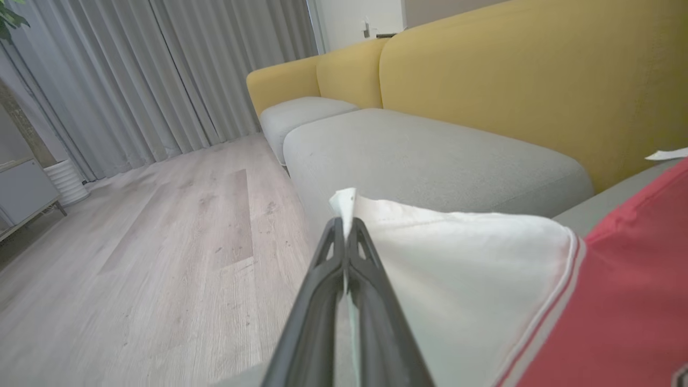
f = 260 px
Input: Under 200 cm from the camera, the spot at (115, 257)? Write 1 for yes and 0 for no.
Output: 1
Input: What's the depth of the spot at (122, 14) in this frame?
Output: 238 cm
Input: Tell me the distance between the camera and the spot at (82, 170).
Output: 272 cm
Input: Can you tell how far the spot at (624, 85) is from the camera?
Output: 49 cm
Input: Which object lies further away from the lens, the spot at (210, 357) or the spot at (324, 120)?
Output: the spot at (324, 120)
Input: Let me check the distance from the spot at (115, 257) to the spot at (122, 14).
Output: 257 cm
